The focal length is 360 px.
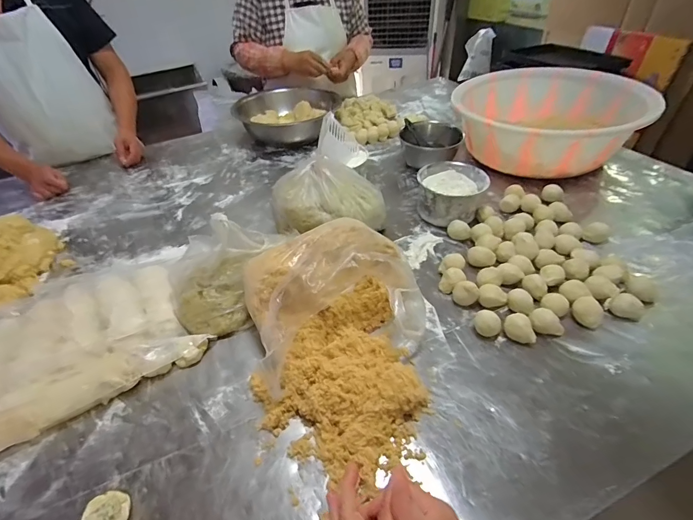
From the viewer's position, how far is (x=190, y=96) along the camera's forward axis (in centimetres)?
211.3

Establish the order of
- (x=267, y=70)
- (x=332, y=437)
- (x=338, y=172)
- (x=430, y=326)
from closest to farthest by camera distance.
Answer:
(x=332, y=437) < (x=430, y=326) < (x=338, y=172) < (x=267, y=70)

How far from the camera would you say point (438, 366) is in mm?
577

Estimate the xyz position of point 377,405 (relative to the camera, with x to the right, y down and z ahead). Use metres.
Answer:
(0.041, 0.196, 0.480)

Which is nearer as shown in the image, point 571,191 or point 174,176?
point 571,191

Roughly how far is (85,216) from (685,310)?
131.9 centimetres

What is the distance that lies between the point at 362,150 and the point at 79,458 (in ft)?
2.78

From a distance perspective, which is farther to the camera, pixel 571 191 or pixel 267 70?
pixel 267 70

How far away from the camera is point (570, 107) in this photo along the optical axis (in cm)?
117.1

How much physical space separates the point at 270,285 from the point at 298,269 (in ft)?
0.17

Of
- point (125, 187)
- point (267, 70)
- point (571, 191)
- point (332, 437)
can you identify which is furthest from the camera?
point (267, 70)

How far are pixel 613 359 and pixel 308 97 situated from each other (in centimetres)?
114.3

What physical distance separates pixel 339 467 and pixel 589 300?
1.587 feet

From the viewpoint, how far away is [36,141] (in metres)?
1.09

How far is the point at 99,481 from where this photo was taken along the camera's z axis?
18.02 inches

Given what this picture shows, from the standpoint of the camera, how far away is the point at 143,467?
0.47m

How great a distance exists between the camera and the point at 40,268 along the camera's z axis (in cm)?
76.4

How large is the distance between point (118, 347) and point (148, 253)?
304 millimetres

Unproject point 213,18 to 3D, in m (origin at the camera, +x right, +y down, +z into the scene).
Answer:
(-0.871, -1.570, 2.378)

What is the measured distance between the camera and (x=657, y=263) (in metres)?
0.70

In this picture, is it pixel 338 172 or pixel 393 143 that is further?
pixel 393 143

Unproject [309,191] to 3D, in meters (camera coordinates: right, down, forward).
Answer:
(-0.077, -0.136, 0.733)

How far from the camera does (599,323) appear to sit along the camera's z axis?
1.989 ft
